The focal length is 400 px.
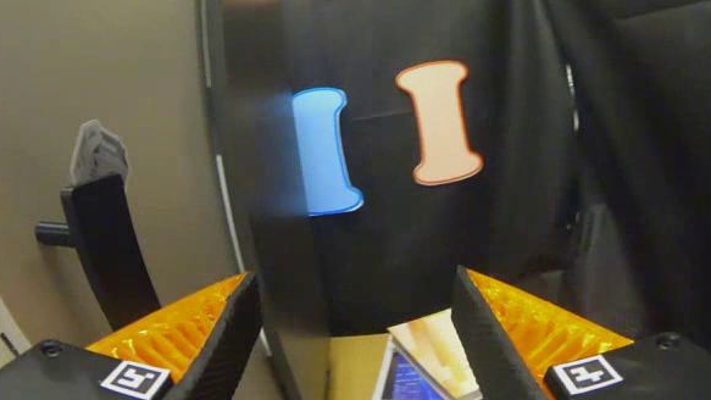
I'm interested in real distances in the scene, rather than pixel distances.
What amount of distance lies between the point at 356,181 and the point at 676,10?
69.3 centimetres

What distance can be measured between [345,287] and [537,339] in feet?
2.530

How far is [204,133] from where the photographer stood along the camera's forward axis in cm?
27.4

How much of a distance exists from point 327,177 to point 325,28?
34.7cm

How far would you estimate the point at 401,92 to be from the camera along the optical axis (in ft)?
2.483

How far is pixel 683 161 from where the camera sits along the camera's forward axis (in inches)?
18.19

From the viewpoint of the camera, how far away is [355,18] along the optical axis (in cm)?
71.9

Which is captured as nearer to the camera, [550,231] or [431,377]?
[431,377]

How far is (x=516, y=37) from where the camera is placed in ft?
2.444

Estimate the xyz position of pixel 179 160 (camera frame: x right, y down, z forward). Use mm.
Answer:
(-115, -25, 234)

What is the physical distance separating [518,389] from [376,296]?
805mm

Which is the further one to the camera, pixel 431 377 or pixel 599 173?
pixel 599 173

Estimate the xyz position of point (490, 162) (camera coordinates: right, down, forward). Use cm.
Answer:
(30.1, -8.4, 82.2)

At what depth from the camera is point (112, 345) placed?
0.296 ft

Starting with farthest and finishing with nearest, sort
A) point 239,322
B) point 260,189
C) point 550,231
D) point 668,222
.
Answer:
point 550,231, point 668,222, point 260,189, point 239,322

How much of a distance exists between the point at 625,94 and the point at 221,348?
29.13 inches

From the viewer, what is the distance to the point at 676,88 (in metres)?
0.431

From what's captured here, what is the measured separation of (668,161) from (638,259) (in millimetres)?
241

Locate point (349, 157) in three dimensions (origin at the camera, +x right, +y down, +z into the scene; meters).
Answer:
(-0.012, -0.095, 0.773)

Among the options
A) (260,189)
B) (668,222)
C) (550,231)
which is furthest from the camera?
(550,231)

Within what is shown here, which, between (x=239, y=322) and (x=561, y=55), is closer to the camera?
(x=239, y=322)

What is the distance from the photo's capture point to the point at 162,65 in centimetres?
20.7

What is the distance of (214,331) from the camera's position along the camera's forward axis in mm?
109
